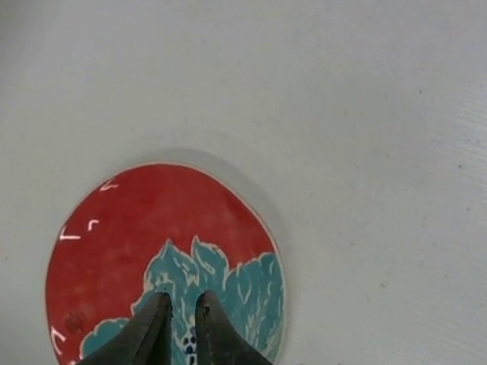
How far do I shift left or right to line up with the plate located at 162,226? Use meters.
It's 0.024 m left.
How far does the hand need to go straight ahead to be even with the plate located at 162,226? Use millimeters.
Around 186 mm to go.
